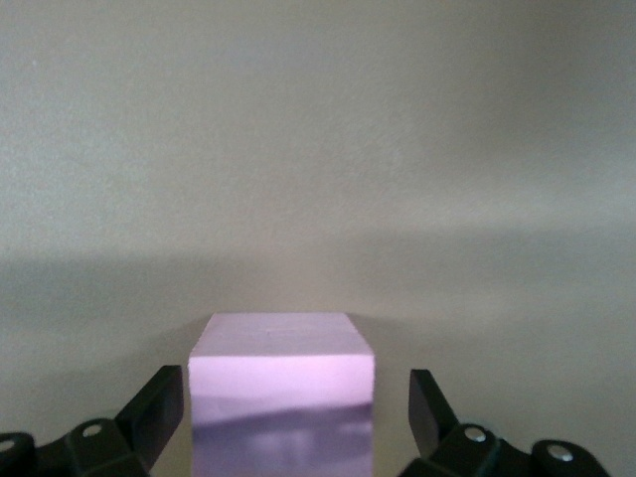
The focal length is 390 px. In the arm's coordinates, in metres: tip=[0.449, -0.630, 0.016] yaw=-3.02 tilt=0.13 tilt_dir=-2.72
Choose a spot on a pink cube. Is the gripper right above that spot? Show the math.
Pink cube: at (283, 373)
Where the gripper would land: (296, 388)
Offset right in the picture ≈ -0.006 m
Offset up in the picture ≈ 0.022 m
Picture right, in the arm's axes = (cos(yaw), sin(yaw)) = (cos(-3.02), sin(-3.02)) = (-0.993, -0.121)
Picture up, in the arm's axes = (-sin(yaw), cos(yaw)) = (0.121, -0.993)
Move = offset right · picture right + offset up · picture up = -0.006 · (-0.993, -0.121) + 0.022 · (0.121, -0.993) = (0.009, -0.021) m
Goal = tip + move = (0.449, -0.630) + (0.009, -0.021) = (0.458, -0.651) m
Distance to move = √(0.009² + (-0.021)²) = 0.023 m
Lined up (within 0.02 m)? 0.023 ≥ 0.02, so no
